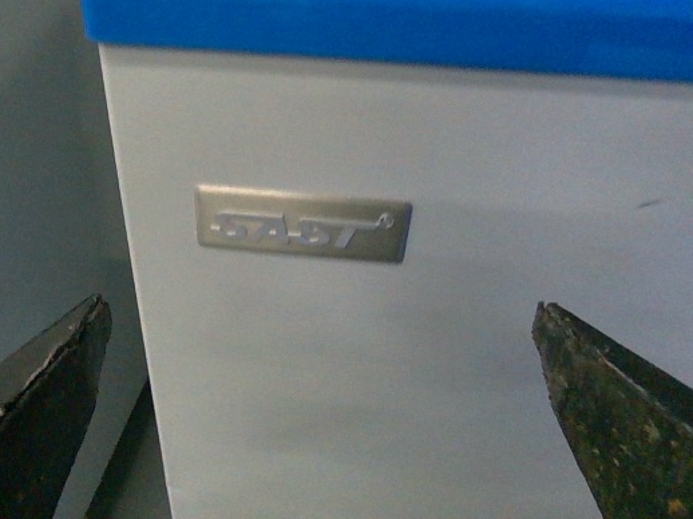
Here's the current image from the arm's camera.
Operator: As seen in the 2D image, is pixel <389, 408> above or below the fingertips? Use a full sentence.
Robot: In the 2D image, pixel <389, 408> is below the fingertips.
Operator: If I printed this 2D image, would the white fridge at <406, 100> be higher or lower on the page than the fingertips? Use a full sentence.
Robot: The white fridge at <406, 100> is higher in the 2D image.
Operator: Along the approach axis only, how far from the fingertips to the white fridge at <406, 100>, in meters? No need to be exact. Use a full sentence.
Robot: The white fridge at <406, 100> lies ahead of the gripper tips, along the gripper axis, by 0.09m.
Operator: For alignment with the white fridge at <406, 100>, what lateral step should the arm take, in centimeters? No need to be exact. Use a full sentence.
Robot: Measured sideways from the fingers, the position of the white fridge at <406, 100> is 3cm right.
